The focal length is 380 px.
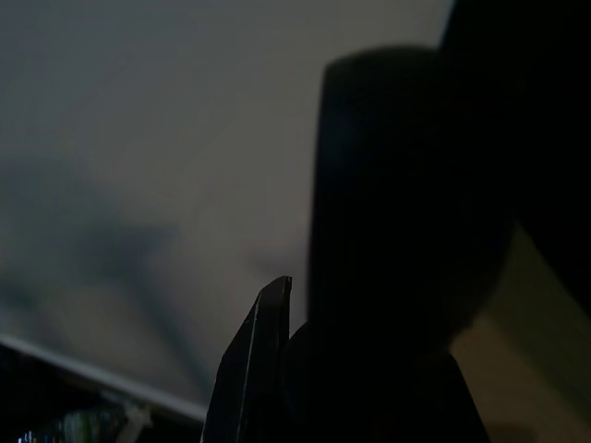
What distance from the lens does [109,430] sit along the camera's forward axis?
1.934 feet

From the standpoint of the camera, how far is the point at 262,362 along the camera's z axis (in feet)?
0.24

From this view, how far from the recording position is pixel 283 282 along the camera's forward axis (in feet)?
0.34

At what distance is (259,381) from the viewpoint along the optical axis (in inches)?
2.77

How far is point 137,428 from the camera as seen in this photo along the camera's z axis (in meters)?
0.61

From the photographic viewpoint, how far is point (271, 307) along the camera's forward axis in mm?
90

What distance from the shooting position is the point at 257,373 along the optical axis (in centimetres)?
7.2

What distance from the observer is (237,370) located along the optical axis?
0.07 m

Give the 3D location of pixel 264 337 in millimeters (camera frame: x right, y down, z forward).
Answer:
(-7, 26, 80)

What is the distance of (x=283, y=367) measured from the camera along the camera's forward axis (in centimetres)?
7.4
